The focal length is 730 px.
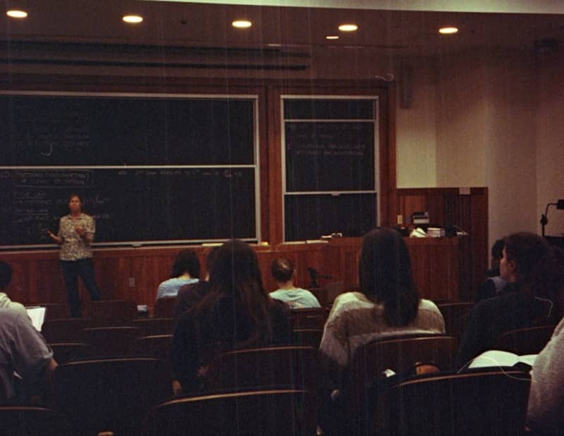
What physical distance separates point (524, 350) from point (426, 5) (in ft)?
15.3

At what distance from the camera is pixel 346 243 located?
823cm

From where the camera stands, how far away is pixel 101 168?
868cm

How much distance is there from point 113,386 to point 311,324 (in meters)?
1.46

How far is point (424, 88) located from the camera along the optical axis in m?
9.63

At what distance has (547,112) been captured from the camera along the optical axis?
8.91 meters

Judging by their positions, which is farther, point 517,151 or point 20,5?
point 517,151

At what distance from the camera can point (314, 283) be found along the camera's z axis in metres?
7.22

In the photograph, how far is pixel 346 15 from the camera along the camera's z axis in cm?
680

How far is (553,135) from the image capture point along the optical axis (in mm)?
8812

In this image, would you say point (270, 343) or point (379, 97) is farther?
point (379, 97)

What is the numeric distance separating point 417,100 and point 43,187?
4.83 meters

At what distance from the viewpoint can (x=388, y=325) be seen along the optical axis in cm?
287

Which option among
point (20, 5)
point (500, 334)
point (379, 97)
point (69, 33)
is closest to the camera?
point (500, 334)

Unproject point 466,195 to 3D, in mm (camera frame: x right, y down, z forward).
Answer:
(2262, -281, 8969)

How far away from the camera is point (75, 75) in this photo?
27.8ft

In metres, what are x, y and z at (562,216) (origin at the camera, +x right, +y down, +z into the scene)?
(3.36, -0.01, 8.77)

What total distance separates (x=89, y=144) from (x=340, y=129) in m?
3.14

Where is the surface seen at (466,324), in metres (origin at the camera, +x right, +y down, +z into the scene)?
(0.75, 0.43, 2.96)

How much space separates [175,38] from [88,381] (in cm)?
600

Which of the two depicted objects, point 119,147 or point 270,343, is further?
point 119,147

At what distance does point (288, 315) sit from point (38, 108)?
626 cm

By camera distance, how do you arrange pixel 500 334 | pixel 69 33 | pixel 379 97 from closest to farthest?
pixel 500 334 < pixel 69 33 < pixel 379 97
